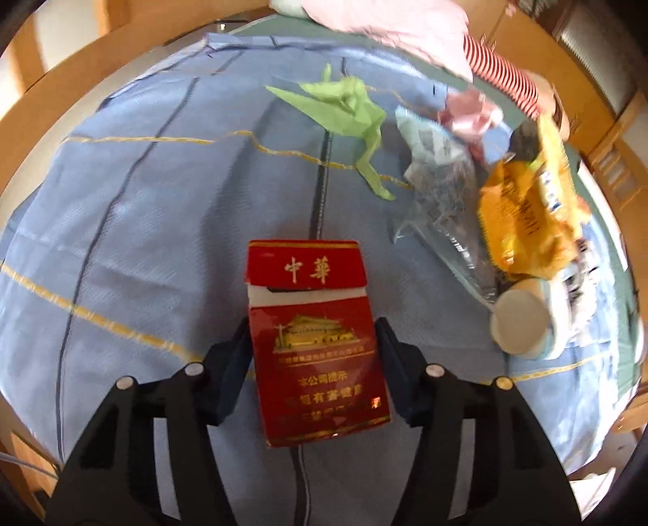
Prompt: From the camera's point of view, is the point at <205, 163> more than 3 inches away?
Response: yes

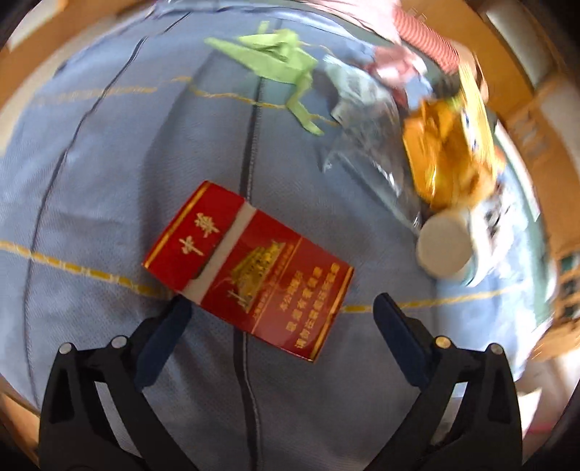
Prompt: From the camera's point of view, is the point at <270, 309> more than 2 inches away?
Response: yes

